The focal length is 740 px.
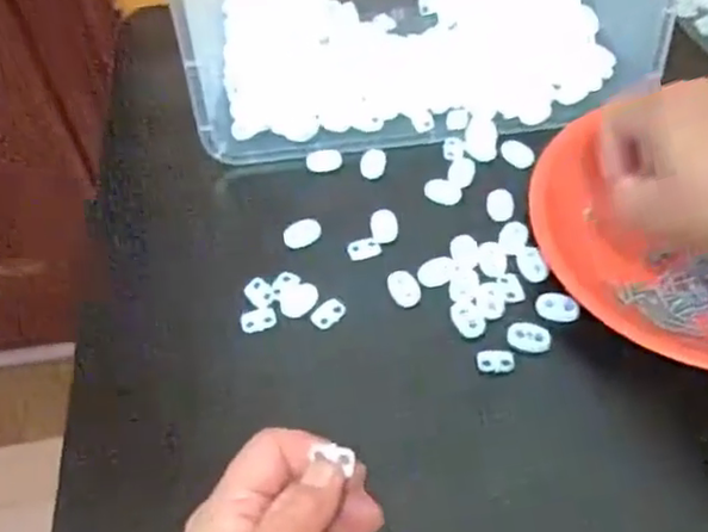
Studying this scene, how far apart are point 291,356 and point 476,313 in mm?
104

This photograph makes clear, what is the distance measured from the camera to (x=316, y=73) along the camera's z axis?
1.678 feet

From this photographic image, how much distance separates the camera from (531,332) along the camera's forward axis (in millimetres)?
393

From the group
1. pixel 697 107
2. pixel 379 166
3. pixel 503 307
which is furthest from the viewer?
pixel 379 166

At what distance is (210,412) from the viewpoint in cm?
38.8

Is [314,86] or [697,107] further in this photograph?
[314,86]

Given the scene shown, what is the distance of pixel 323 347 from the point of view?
15.93 inches

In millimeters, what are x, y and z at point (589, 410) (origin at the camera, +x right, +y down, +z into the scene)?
(122, 75, 382)

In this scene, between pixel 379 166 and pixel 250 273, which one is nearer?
pixel 250 273

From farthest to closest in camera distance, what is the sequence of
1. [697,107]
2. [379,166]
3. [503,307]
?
[379,166] > [503,307] > [697,107]

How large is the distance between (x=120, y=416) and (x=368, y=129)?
9.32 inches

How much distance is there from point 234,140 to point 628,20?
282mm

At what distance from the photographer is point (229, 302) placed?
414mm

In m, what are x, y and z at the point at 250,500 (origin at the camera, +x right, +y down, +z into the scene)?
(-0.039, 0.090, 0.281)

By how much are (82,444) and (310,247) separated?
166mm

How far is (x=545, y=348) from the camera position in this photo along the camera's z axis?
0.390 metres

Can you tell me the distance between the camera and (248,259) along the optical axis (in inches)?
17.09

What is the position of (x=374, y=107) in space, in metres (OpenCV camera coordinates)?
(0.014, -0.106, 0.492)

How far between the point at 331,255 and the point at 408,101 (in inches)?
5.10

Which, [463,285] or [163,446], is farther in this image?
[463,285]

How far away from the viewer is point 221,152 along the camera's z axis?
1.551 ft

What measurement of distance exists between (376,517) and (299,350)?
0.381 feet

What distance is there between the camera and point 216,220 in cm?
44.9
